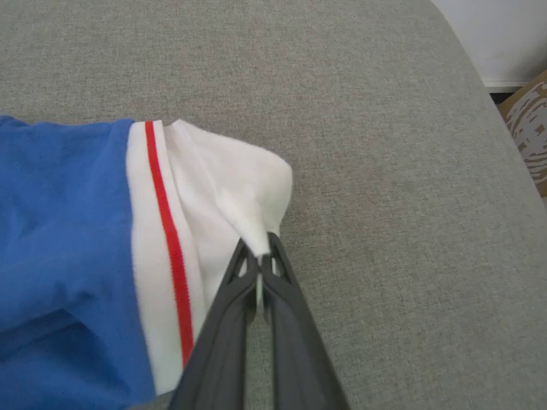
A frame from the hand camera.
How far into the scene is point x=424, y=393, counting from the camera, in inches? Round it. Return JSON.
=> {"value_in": 6}
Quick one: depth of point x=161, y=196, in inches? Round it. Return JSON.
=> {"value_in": 5}
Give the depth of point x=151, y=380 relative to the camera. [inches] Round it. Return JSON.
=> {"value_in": 4}
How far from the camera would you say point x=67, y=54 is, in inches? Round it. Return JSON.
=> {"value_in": 7}
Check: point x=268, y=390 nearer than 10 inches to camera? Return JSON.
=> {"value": true}
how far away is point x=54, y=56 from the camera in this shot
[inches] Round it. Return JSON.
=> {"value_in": 7}
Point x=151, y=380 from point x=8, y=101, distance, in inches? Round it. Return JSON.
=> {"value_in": 7}
